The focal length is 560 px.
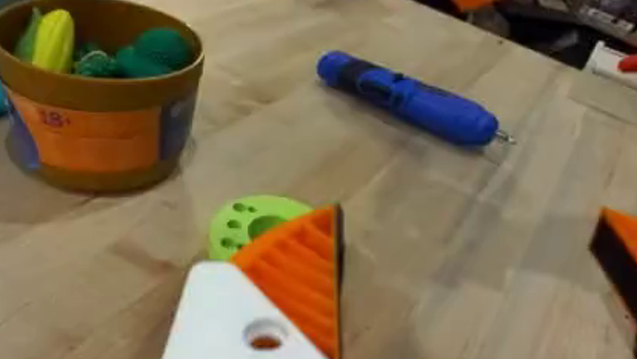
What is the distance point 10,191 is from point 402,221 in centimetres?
29.5

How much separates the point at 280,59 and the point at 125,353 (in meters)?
0.436

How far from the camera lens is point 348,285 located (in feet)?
1.290

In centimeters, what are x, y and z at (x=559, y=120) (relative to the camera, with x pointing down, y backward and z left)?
(-7.4, -70.4, -30.6)

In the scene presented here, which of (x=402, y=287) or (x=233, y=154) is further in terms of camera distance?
(x=233, y=154)

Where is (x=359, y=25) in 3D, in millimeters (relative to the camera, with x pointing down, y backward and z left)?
(-224, -823, -60)

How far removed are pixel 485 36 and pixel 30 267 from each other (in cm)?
77.7

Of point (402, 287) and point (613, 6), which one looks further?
point (613, 6)

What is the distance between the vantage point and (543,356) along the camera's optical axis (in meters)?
0.377

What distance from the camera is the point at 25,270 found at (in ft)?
1.137

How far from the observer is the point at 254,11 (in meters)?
0.777

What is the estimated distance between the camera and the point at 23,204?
39.1 cm

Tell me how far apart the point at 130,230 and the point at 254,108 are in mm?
213

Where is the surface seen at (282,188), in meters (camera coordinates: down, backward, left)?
(0.008, -0.468, 0.030)

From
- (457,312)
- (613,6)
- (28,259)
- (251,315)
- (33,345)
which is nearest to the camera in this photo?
(251,315)

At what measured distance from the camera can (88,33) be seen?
450mm

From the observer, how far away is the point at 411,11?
3.054 ft

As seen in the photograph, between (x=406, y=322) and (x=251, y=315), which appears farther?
(x=406, y=322)

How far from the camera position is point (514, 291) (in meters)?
0.426

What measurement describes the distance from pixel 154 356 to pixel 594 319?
32.0cm

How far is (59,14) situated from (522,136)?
49.1 cm

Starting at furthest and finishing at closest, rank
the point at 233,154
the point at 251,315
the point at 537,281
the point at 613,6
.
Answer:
1. the point at 613,6
2. the point at 233,154
3. the point at 537,281
4. the point at 251,315

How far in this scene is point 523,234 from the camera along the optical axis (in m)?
0.489
